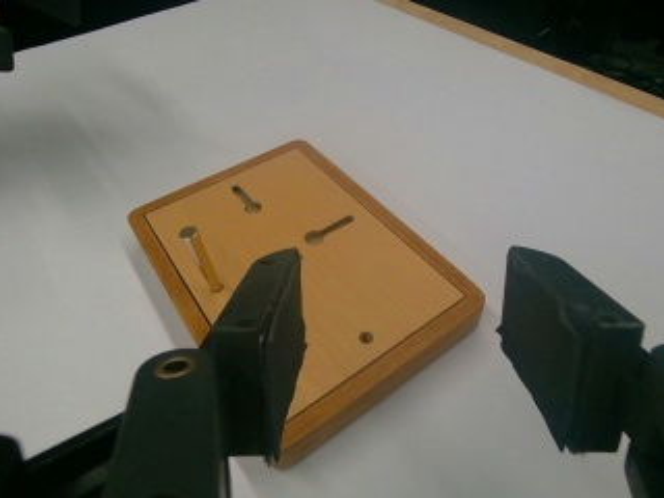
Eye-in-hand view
Q1. Is the surface at column 270, row 351 farther from the camera than the brass peg seen at column 202, row 258, or is it the other way around?
1) the brass peg seen at column 202, row 258 2) the surface at column 270, row 351
A1. 1)

Q2. Give me the depth of the surface at column 235, row 241.
1) 11.8 centimetres 2) 24.7 centimetres
A2. 2)

Q3. Figure out whether the surface at column 536, row 25 or the surface at column 312, row 258 is nearer the camera.
1) the surface at column 536, row 25 2) the surface at column 312, row 258
A3. 2)

Q4. The surface at column 349, row 469 — depth?
1) 18.5 centimetres 2) 38.7 centimetres
A4. 1)

